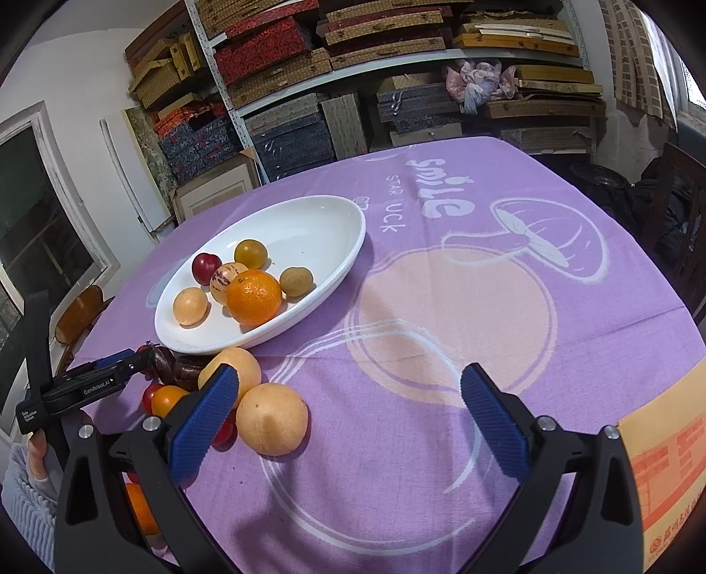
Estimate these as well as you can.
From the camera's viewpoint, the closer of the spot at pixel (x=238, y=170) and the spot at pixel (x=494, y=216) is the spot at pixel (x=494, y=216).
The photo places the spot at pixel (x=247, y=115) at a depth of 44.3 inches.
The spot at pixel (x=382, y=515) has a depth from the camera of 4.0 inches.
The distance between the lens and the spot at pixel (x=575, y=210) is 8.9 inches.
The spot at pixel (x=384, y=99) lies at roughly 39.9 inches from the camera.
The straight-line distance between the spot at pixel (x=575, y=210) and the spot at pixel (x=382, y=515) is 13.7 inches.
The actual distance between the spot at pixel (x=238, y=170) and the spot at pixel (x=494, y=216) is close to 51.9 inches.
